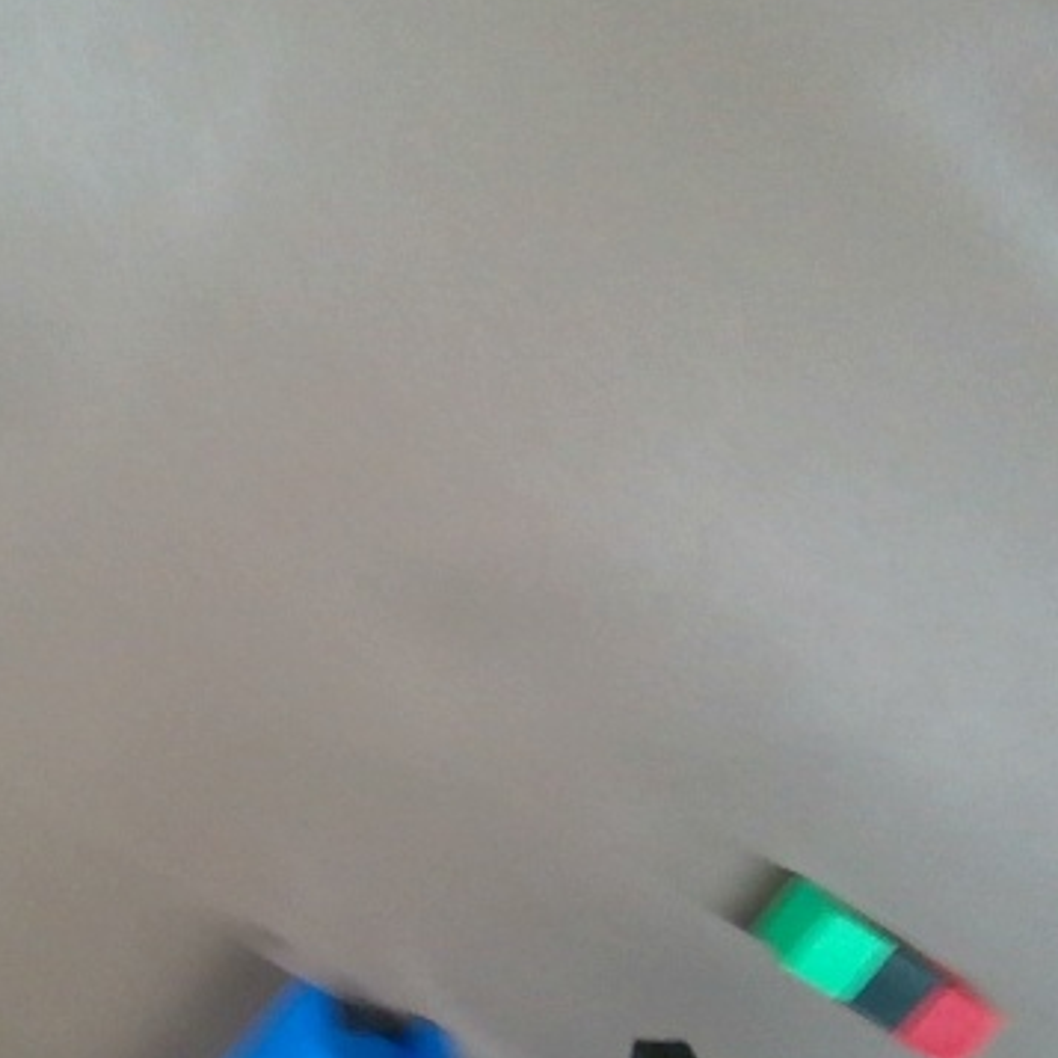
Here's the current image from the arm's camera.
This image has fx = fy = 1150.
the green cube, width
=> 0.036 m
